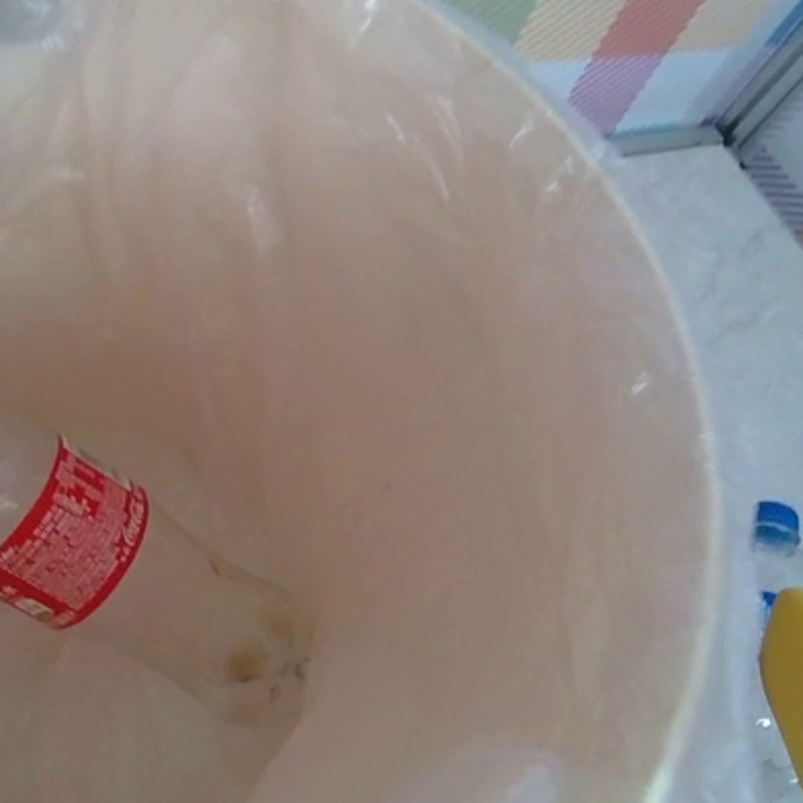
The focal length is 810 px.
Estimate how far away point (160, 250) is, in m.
0.296
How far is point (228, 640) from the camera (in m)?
0.364
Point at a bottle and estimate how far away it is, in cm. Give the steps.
Pixel: (46, 543)
Endpoints: (2, 598), (84, 454)
Apparent span = √((84 − 2)² + (598 − 454)²) = 166 px
True span ≈ 5.7 cm
Depth = focal length × true span ÷ apparent span = 810 × 5.7 ÷ 166 = 27.8 cm
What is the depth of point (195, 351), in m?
0.326
